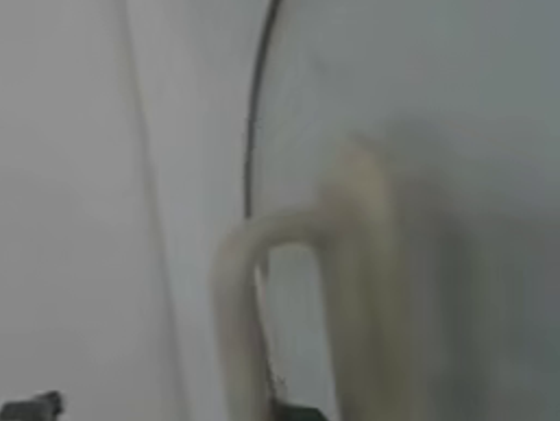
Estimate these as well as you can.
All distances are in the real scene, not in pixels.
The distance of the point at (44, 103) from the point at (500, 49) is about 0.361 m.
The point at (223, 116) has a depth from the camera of 0.354 m.
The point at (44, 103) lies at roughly 0.479 m from the camera.
